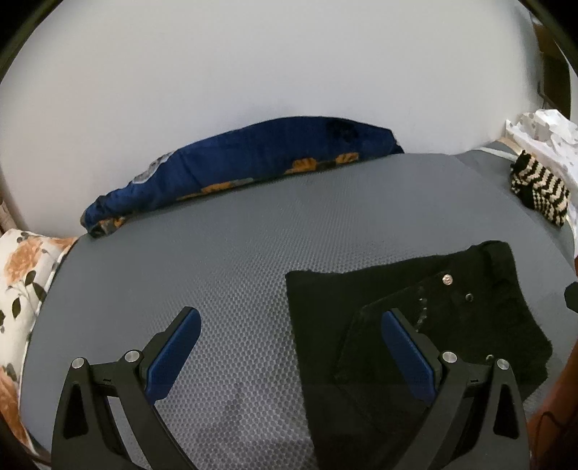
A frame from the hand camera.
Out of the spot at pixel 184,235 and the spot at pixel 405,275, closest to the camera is the spot at pixel 405,275.
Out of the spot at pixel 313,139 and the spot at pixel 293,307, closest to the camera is the spot at pixel 293,307.
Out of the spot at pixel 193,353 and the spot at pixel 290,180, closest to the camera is the spot at pixel 193,353.
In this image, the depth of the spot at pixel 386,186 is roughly thirty-nine centimetres.
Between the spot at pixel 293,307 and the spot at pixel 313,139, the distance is thirty-six centimetres.
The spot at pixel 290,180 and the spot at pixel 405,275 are thirty-three centimetres apart.
